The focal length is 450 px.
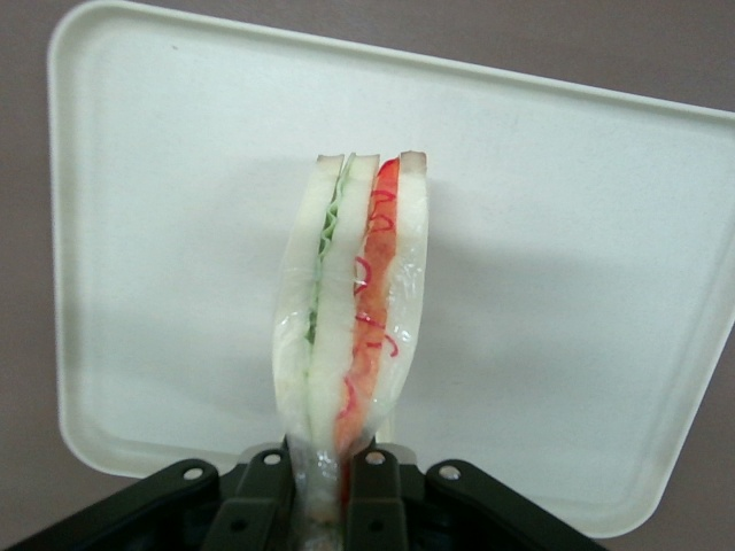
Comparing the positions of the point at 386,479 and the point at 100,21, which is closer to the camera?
the point at 386,479

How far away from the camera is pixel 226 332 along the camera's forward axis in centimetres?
26.3

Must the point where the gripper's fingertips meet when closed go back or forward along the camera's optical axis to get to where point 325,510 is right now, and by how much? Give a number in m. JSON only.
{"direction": "back", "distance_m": 0.049}

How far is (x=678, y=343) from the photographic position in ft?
0.871

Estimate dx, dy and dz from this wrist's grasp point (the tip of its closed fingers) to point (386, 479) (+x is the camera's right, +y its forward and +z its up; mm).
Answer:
(16, -55, 4)

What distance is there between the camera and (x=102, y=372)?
0.887 ft

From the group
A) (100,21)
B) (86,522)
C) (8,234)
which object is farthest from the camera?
(8,234)

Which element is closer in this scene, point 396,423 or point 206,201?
point 206,201

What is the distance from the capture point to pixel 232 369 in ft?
0.885

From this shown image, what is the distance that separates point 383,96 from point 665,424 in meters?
0.264

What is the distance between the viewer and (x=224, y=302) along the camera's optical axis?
258 mm

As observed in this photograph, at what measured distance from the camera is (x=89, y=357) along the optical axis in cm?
26.7

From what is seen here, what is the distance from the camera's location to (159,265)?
0.253 metres

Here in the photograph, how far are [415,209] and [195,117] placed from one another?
0.147 meters

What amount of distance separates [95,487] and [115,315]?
0.125 meters

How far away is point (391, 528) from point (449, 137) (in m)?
0.197

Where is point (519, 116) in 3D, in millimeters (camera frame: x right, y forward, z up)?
(78, 231, 86)

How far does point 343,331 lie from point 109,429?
23.4 centimetres

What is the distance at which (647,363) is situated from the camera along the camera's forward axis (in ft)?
0.881

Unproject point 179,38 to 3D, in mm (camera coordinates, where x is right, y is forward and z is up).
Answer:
(-95, 221, 121)

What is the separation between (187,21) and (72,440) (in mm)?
252

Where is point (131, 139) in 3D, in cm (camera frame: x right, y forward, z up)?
(-12.6, 23.4, 7.5)

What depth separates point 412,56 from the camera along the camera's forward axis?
221mm

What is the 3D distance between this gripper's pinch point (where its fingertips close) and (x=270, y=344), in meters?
0.113

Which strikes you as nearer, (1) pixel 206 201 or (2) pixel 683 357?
(1) pixel 206 201

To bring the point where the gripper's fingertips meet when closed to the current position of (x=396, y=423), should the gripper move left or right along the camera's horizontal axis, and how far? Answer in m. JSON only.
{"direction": "right", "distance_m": 0.029}

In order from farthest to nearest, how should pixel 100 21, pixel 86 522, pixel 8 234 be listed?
pixel 8 234
pixel 100 21
pixel 86 522
